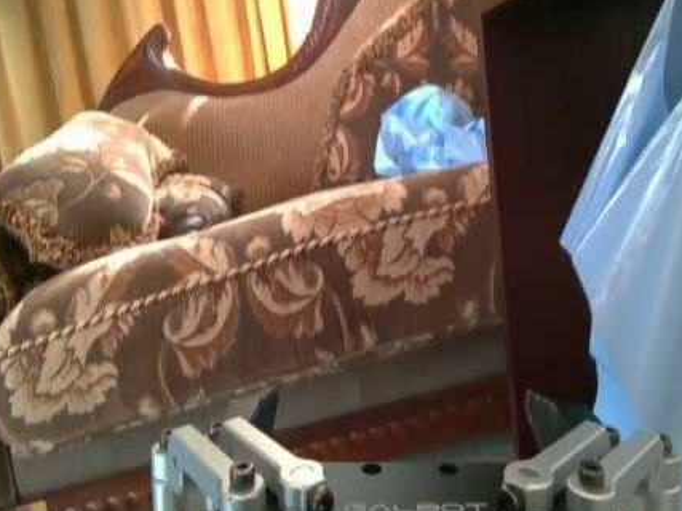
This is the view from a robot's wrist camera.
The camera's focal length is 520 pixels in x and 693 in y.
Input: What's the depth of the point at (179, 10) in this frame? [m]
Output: Estimated at 2.35 meters.
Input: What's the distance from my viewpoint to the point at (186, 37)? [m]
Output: That's 2.36 meters.
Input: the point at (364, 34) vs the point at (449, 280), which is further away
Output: That's the point at (364, 34).
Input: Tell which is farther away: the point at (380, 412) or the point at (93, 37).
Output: I think the point at (93, 37).
